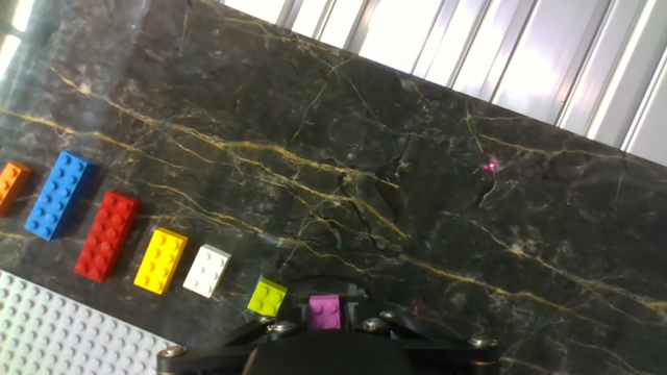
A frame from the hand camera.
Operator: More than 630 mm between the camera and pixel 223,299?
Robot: Nope
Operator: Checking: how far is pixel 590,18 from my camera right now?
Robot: 263 mm
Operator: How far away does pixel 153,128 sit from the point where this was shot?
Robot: 263 mm
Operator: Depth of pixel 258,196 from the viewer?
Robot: 264 mm
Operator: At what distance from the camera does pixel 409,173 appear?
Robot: 263 mm
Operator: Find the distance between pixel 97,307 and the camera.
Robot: 265 mm
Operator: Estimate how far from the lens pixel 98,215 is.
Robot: 253 mm
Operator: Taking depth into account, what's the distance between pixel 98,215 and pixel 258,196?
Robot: 85 mm
